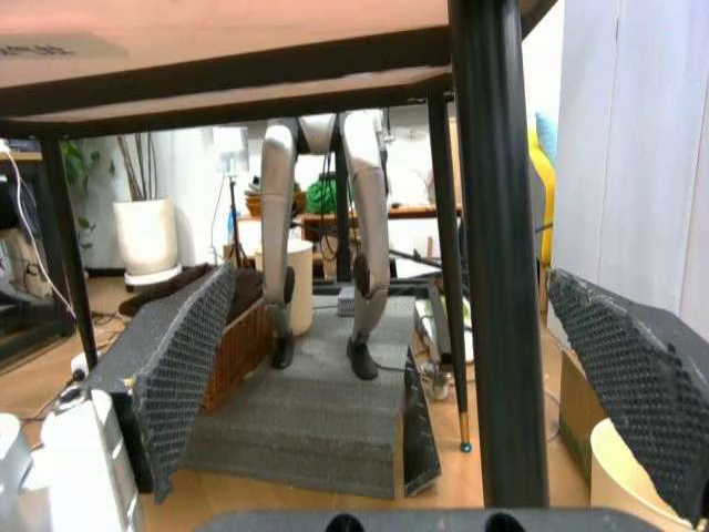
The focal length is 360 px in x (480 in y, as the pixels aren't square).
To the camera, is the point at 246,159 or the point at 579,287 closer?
the point at 579,287

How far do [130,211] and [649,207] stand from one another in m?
2.733

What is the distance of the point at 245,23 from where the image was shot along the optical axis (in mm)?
440

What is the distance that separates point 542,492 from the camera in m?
0.276

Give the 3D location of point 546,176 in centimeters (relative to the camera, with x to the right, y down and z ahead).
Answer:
(94.7, -33.9, 174.4)

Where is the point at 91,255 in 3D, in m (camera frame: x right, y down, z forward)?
(-2.207, -0.090, 3.012)

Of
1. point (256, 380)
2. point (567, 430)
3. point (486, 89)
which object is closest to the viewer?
point (486, 89)

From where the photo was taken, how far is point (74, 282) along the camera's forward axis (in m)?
1.114

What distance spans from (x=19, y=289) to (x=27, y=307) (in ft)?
0.555

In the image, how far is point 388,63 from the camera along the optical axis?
0.543m

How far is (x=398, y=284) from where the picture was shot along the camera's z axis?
2.030m

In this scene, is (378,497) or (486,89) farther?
(378,497)

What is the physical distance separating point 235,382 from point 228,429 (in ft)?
0.587

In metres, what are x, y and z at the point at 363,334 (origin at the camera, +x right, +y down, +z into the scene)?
(0.038, 0.158, 1.179)

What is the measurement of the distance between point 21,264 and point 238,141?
138.5 centimetres

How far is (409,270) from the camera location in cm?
230.9

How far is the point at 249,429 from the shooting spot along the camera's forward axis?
97.4 cm

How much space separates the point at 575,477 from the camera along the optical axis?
92.4 centimetres

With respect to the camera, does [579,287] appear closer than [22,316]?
Yes

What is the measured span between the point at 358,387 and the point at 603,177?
964 millimetres

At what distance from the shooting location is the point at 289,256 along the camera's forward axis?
1389 mm

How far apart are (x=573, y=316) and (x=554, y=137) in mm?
2153

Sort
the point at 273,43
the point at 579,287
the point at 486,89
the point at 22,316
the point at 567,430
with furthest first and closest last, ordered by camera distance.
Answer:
the point at 22,316 > the point at 567,430 > the point at 273,43 > the point at 486,89 > the point at 579,287
